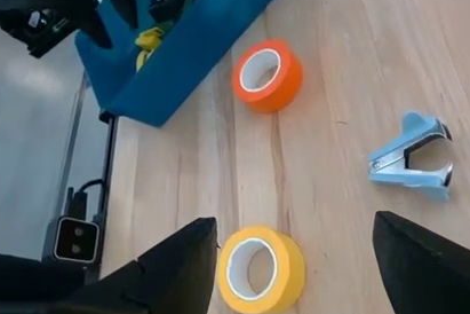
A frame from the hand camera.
<question>If a spotlight sweeping sideways lit the blue-grey stapler remover @ (x=390, y=164) first and then the yellow tape @ (x=260, y=269), which way was it moving, left or right?</question>
<answer>left</answer>
<question>If this photo were flipped upside down, would the blue-grey stapler remover @ (x=390, y=164) appear below the yellow tape @ (x=260, y=269)?</question>
<answer>yes</answer>
<question>Sweeping your eyes across the image from left to right, which do you reach first, the yellow tape @ (x=260, y=269) or the blue-grey stapler remover @ (x=390, y=164)?</question>
<answer>the yellow tape</answer>
